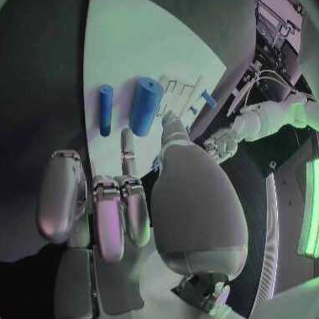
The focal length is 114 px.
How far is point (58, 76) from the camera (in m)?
0.062
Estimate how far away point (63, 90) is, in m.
0.073
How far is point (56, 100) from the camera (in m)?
0.073
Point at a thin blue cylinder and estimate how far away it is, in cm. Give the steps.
Position in the image: (106, 110)
Edges: (106, 85), (106, 136)
Apparent span = 136 − 85 = 51 px
Physical span ≈ 4.7 cm
Distance = focal length × physical span ÷ apparent span = 114 × 4.7 ÷ 51 = 10.5 cm
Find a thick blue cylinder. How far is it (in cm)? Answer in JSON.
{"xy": [141, 106], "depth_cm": 12.5}
